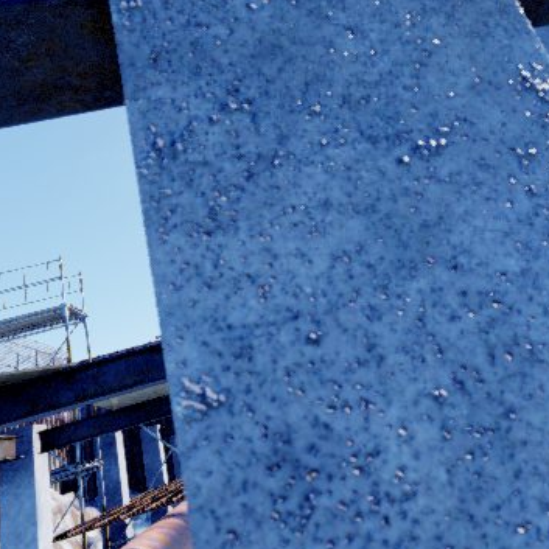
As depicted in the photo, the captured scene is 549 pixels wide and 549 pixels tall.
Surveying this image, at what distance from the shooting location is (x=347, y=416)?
54cm

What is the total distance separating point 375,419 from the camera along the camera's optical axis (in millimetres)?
539

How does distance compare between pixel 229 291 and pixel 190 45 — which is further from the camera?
pixel 190 45

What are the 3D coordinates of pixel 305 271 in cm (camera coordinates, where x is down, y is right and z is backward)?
(-1, 4, -58)

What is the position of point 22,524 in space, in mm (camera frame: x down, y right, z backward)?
(4219, -4292, -9898)

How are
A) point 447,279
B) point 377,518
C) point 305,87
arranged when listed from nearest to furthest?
point 377,518 → point 447,279 → point 305,87

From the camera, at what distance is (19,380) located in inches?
222

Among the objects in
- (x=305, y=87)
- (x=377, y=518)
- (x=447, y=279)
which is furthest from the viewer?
(x=305, y=87)

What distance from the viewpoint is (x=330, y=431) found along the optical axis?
537 mm

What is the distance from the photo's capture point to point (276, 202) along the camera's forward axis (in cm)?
61

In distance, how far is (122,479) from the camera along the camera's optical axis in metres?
14.9

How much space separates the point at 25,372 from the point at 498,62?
5.59 m

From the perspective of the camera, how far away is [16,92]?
3.47 ft

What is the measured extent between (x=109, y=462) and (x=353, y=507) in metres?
15.8

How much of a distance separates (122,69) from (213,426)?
471 mm

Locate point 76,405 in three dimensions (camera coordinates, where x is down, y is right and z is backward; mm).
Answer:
(1303, -2021, -5694)

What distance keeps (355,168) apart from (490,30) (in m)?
0.32

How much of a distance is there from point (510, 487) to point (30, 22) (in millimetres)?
1028

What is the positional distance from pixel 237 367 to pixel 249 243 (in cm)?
14

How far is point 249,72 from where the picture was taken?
2.16 feet

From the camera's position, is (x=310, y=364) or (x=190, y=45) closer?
(x=310, y=364)

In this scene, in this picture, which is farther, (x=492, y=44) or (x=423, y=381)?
(x=492, y=44)

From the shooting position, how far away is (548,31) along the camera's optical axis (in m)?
6.67
